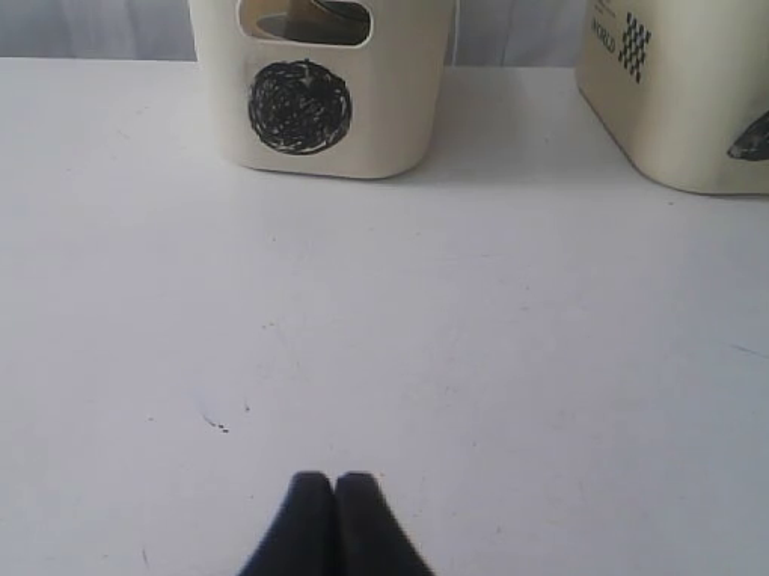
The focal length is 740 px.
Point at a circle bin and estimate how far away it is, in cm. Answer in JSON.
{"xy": [323, 86], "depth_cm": 45.2}
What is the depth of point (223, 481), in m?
0.303
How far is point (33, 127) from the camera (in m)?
0.566
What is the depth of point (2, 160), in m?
0.524
